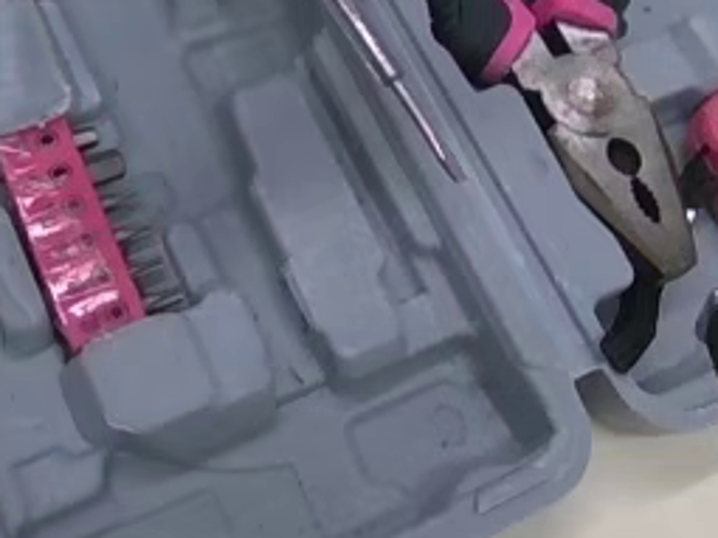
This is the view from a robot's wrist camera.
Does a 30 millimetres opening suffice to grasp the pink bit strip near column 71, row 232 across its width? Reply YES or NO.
YES
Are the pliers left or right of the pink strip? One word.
Right
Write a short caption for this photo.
An open grey tool case holds pliers, a pink strip of screwdriver bits and a thin metal shaft.
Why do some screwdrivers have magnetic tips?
A magnetic tip holds a steel screw in place so it is easier to start and less likely to drop.
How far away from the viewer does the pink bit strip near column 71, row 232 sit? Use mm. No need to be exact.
approximately 216 millimetres
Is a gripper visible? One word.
No
